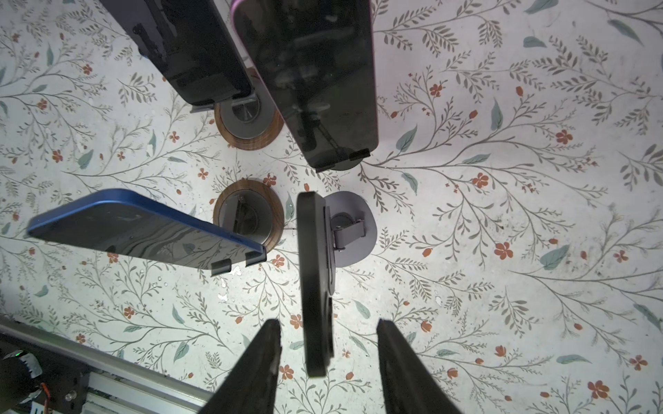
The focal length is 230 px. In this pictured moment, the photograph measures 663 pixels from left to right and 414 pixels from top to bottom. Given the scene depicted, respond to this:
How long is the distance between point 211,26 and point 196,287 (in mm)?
283

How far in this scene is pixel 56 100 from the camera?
337 mm

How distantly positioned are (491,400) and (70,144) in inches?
24.79

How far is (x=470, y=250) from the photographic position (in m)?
0.258

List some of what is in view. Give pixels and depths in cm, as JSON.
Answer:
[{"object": "edge-on black phone", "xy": [315, 268], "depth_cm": 8.6}]

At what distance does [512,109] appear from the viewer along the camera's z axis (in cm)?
24.9

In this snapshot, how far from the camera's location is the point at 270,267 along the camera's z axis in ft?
0.963

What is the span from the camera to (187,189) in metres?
0.309

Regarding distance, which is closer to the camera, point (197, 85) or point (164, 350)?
point (197, 85)

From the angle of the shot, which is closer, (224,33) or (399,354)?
(399,354)

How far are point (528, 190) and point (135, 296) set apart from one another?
510 mm

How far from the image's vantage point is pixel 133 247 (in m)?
0.167

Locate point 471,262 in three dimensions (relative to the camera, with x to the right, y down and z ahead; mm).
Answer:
(159, 65, 258)

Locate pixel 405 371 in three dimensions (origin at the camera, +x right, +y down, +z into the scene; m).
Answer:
(0.022, 0.045, 0.066)

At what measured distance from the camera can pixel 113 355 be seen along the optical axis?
0.331m

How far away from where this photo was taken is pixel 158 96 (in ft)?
1.024

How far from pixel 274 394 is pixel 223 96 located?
8.95 inches

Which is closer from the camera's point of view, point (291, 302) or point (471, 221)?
point (471, 221)
